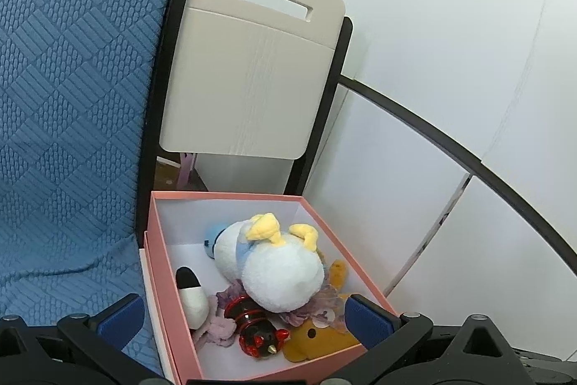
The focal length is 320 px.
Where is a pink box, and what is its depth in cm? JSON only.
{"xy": [180, 216], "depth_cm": 57.6}
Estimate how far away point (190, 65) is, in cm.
44.4
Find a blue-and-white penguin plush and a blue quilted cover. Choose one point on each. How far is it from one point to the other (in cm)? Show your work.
Blue-and-white penguin plush: at (279, 269), depth: about 40.9 cm
Blue quilted cover: at (57, 40), depth: about 34.0 cm
Difference in the image plane: about 46.2 cm
Depth difference = 40.9 - 34.0 = 6.9 cm
Straight-line distance = sqrt(difference in the image plane^2 + depth difference^2) = sqrt(46.2^2 + 6.9^2) = 46.7 cm
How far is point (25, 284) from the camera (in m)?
0.43
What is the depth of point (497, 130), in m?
0.36
